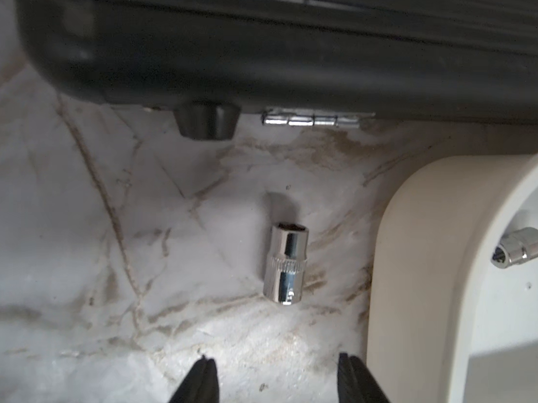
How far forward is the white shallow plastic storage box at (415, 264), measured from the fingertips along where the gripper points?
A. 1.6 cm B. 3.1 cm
B
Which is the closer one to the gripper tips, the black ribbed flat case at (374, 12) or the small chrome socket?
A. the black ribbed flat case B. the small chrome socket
B
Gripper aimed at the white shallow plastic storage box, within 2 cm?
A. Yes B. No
B
